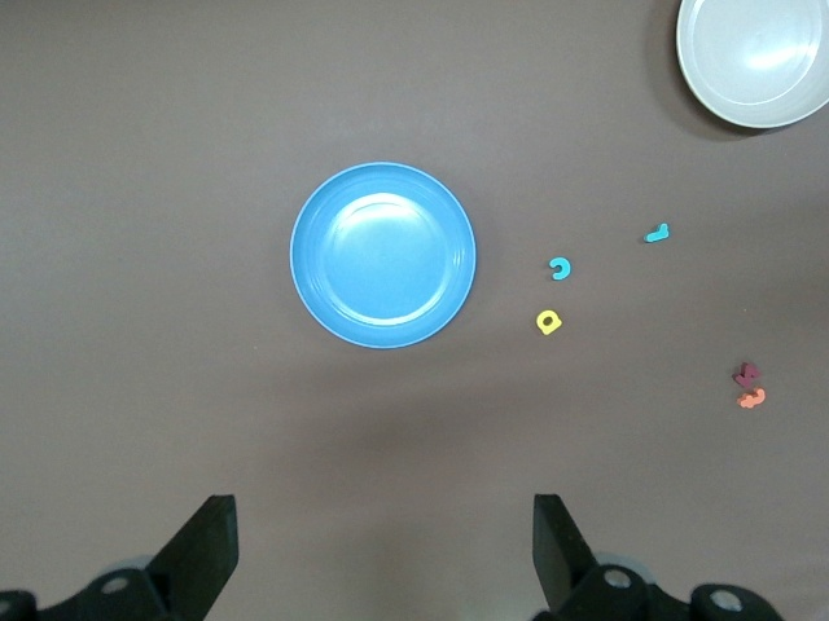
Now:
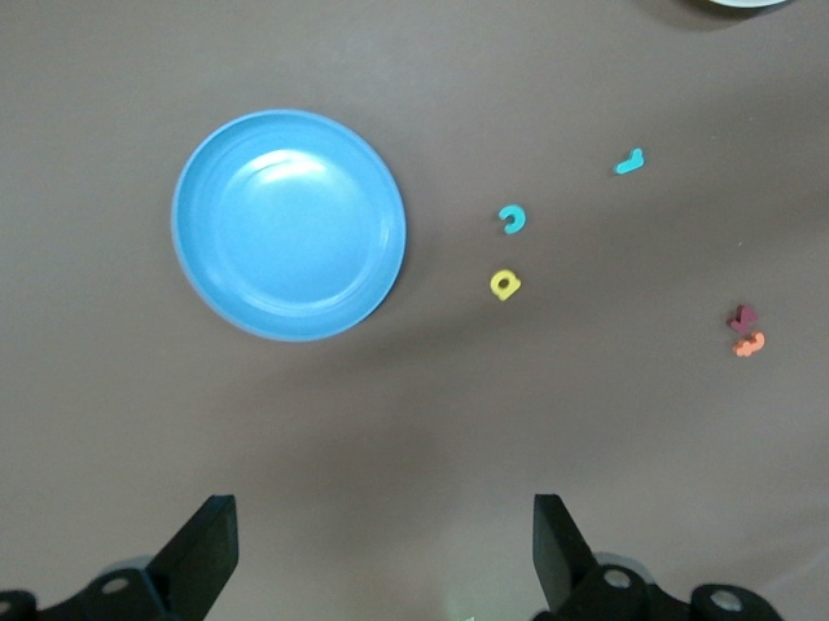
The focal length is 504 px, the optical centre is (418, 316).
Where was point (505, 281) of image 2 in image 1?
[549, 319]
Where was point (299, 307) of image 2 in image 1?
[378, 321]
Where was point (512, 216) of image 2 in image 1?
[560, 266]
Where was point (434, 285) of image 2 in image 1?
[490, 316]
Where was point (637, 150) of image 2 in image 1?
[664, 225]
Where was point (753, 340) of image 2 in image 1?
[755, 395]
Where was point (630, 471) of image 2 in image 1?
[643, 504]
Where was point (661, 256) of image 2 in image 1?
[679, 313]
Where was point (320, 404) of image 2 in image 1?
[380, 409]
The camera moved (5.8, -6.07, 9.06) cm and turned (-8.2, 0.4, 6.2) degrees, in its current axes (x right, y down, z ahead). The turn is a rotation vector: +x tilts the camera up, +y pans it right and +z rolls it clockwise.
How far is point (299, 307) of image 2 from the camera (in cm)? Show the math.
Same point in image 1: (378, 321)
Lens distortion: small
With the camera's turn undone = (378, 321) rotated by (8.2, -0.4, -6.2) degrees = (371, 253)
Disparity in x = 371 - 299 = 72 px
Pixels from centre = 371 - 418 = -47 px
Depth = (focal length · move right - pixels from centre · move ahead) / disparity = (504 · 5.8 - (-47) · 9.06) / 72 = (2923.2 - (-425.82)) / 72 = 3349.02 / 72 = 46.5 cm
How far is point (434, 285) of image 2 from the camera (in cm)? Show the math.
Same point in image 1: (490, 316)
Lens distortion: small
With the camera's turn undone = (490, 316) rotated by (8.2, -0.4, -6.2) degrees = (483, 236)
Disparity in x = 483 - 434 = 49 px
Pixels from centre = 483 - 418 = 65 px
Depth = (focal length · move right - pixels from centre · move ahead) / disparity = (504 · 5.8 - 65 · 9.06) / 49 = (2923.2 - 588.9) / 49 = 2334.3 / 49 = 47.6 cm
